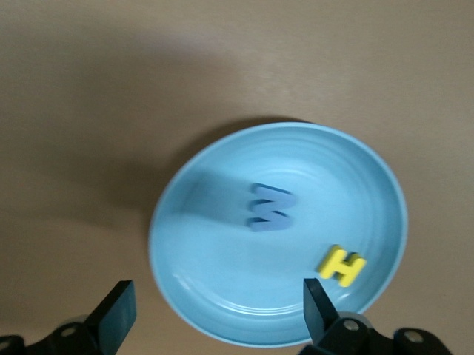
> Would moving the gripper 6.1 inches in its pointing direction leave it still before the light-blue plate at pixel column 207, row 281?
no
> Tell me the sideways distance I'd have to cover to line up with the light-blue plate. Answer in inches. Reply in plain English.
The lateral shift required before the jaws line up with the light-blue plate is 0.6 inches to the left.
